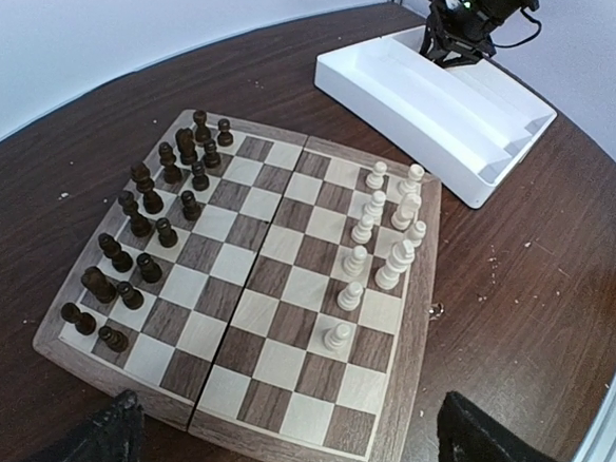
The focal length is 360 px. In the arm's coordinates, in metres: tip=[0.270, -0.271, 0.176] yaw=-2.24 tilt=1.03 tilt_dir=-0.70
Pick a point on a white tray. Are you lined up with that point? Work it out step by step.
White tray: pixel (464, 121)
Where the gripper would land, going straight down: (279, 434)
Gap right in the image ≈ 0.221 m
Gap up in the image ≈ 0.328 m
Image right, in the arm's axes = (cos(yaw), sin(yaw)) = (cos(-2.24), sin(-2.24)) = (-0.620, -0.784)
Image up, in the arm's axes = (-sin(yaw), cos(yaw)) = (0.784, -0.620)
Move = gap right × image right + gap up × image up = 0.221 × (-0.620, -0.784) + 0.328 × (0.784, -0.620) = (0.120, -0.377) m
Target = tip + move = (0.270, -0.271) + (0.120, -0.377) = (0.390, -0.648) m
Length of the move = √(0.120² + (-0.377)²) = 0.396 m
Lined up (within 0.02 m)? 0.396 ≥ 0.02, so no
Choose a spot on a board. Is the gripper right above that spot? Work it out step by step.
Board: pixel (228, 362)
Where the gripper would land, going straight down: (279, 434)
Gap right in the image ≈ -0.036 m
Gap up in the image ≈ 0.048 m
Image right, in the arm's axes = (cos(yaw), sin(yaw)) = (cos(-2.24), sin(-2.24)) = (-0.620, -0.784)
Image up, in the arm's axes = (-sin(yaw), cos(yaw)) = (0.784, -0.620)
Move = gap right × image right + gap up × image up = -0.036 × (-0.620, -0.784) + 0.048 × (0.784, -0.620) = (0.060, -0.002) m
Target = tip + move = (0.270, -0.271) + (0.060, -0.002) = (0.330, -0.273) m
Length of the move = √(0.060² + (-0.002)²) = 0.060 m
Lined up (within 0.02 m)? 0.060 ≥ 0.02, so no
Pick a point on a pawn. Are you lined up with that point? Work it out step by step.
Pawn: pixel (132, 296)
Where the gripper would land, going straight down: (279, 434)
Gap right in the image ≈ -0.110 m
Gap up in the image ≈ 0.088 m
Image right, in the arm's axes = (cos(yaw), sin(yaw)) = (cos(-2.24), sin(-2.24)) = (-0.620, -0.784)
Image up, in the arm's axes = (-sin(yaw), cos(yaw)) = (0.784, -0.620)
Move = gap right × image right + gap up × image up = -0.110 × (-0.620, -0.784) + 0.088 × (0.784, -0.620) = (0.137, 0.032) m
Target = tip + move = (0.270, -0.271) + (0.137, 0.032) = (0.407, -0.239) m
Length of the move = √(0.137² + 0.032²) = 0.141 m
Lined up (within 0.02 m)? 0.141 ≥ 0.02, so no
